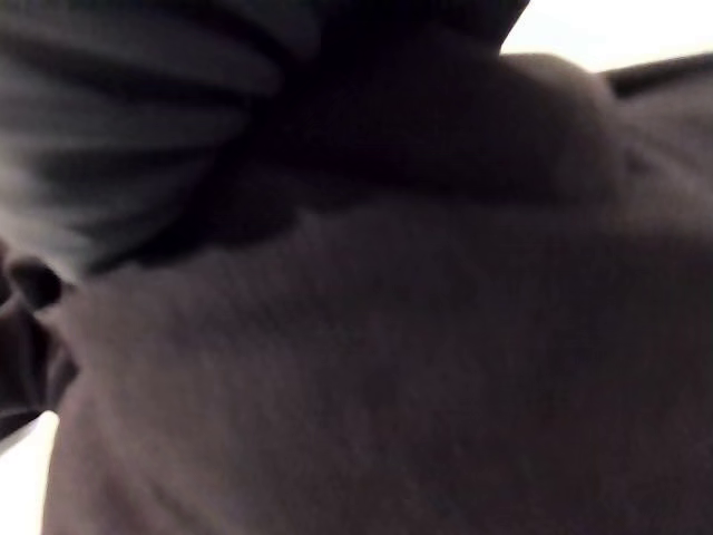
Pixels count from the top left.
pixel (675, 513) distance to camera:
8.4cm
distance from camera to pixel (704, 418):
9.0cm
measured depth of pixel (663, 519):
8.5cm
